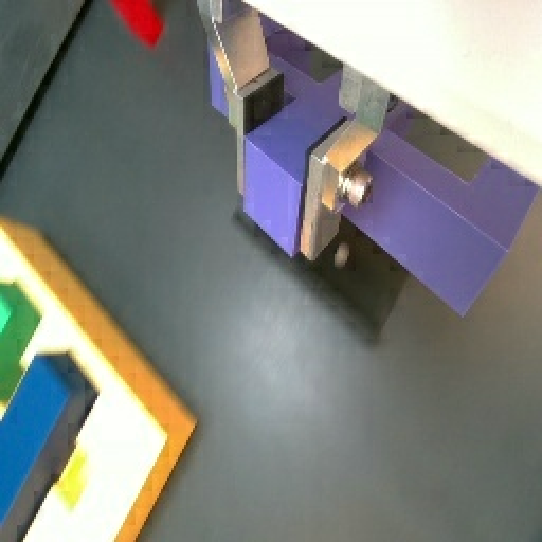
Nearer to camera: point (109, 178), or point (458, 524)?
point (458, 524)
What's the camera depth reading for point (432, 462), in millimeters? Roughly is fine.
240 mm
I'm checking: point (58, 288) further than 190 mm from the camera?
yep
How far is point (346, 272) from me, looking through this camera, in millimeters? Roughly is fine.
268 mm
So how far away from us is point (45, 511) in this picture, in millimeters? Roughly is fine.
248 mm
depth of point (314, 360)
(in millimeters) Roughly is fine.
268 mm
